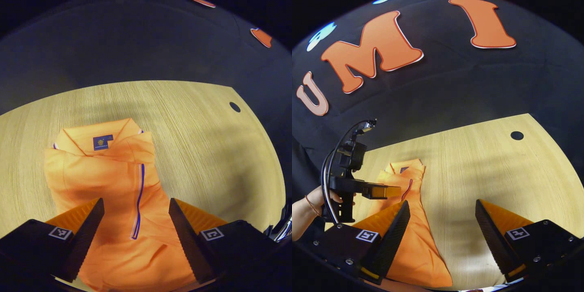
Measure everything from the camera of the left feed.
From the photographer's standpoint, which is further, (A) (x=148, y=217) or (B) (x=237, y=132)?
(B) (x=237, y=132)

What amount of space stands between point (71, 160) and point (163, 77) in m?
0.361

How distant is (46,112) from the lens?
27.2 centimetres

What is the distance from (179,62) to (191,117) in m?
0.194

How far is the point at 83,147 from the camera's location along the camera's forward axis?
0.756 feet

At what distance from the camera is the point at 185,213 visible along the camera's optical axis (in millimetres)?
109

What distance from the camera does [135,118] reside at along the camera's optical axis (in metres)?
0.291

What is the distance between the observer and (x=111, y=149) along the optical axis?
0.757 ft

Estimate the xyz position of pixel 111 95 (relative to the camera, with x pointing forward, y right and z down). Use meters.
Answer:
(0.315, -0.090, -0.156)

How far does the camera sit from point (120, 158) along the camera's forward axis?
0.738ft

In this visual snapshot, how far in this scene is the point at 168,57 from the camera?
10.49 inches

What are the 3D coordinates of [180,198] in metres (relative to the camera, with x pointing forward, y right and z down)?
(0.222, 0.067, 0.113)

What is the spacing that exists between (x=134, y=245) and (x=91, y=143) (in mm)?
237

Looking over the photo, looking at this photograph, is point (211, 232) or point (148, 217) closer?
point (211, 232)

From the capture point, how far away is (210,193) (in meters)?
0.234

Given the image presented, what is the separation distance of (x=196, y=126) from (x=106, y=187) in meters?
0.259

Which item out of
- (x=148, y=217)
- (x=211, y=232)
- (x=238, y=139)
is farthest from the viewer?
(x=238, y=139)

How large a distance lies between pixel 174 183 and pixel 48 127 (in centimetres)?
32.9

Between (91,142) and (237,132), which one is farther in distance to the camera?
(237,132)

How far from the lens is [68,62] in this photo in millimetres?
210

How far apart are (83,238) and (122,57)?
36.8 centimetres

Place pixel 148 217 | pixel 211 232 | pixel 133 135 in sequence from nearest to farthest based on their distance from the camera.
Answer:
pixel 211 232 < pixel 148 217 < pixel 133 135

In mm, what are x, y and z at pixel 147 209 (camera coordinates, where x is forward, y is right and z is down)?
(198, 5, 124)
